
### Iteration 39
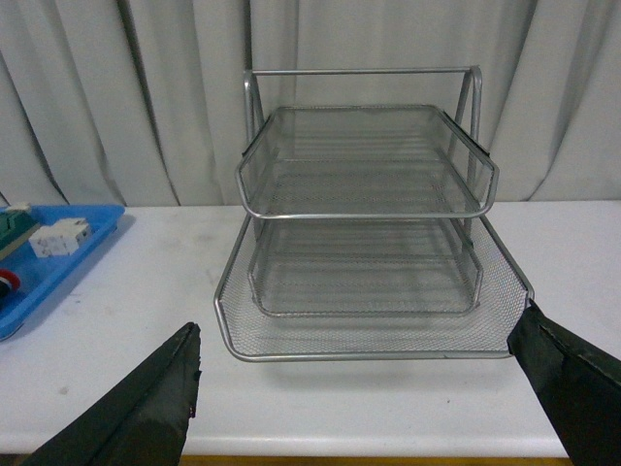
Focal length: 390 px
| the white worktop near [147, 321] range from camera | 47.4cm |
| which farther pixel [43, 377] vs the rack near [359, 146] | the rack near [359, 146] |
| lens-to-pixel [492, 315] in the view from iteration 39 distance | 33.0cm |
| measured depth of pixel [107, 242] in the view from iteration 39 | 62.3cm |

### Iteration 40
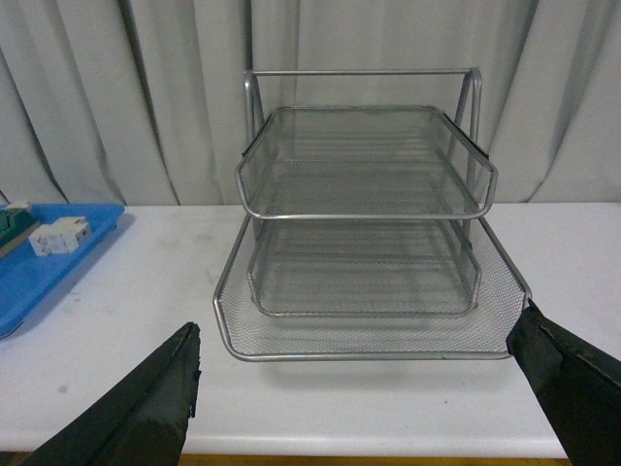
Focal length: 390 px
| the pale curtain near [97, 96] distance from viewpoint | 59.3cm |

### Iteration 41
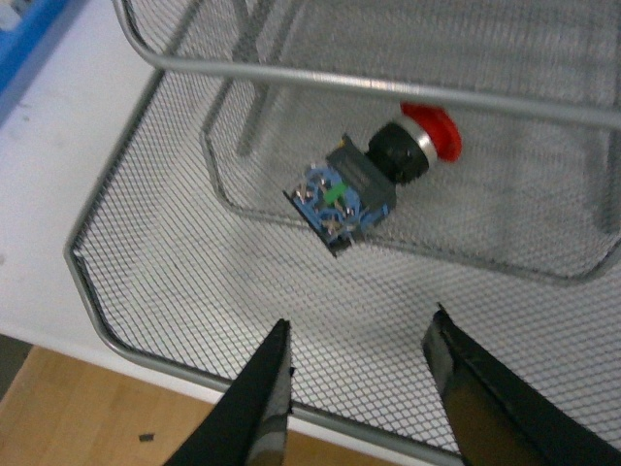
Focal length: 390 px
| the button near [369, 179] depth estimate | 18.4cm |
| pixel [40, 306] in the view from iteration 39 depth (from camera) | 49.9cm |
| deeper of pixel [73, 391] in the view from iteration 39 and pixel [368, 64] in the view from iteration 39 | pixel [368, 64] in the view from iteration 39 |
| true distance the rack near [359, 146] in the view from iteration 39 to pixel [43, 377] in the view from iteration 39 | 53.5cm |
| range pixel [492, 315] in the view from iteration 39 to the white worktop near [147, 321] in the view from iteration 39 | 38.8cm |
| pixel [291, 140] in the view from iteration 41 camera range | 30.2cm |
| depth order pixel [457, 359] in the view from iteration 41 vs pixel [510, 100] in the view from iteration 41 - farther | pixel [510, 100] in the view from iteration 41 |
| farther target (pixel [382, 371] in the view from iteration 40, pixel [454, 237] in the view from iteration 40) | pixel [454, 237] in the view from iteration 40 |
